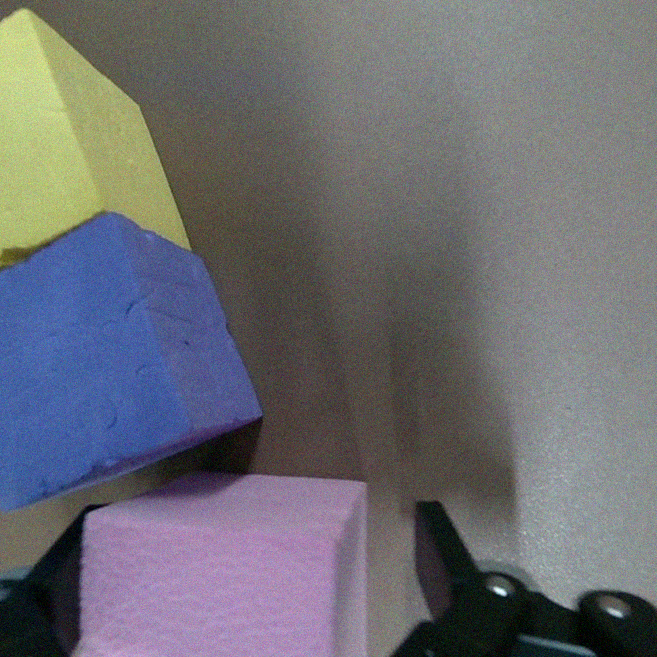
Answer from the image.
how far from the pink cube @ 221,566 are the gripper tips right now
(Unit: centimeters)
Looks like 5.0 centimeters.
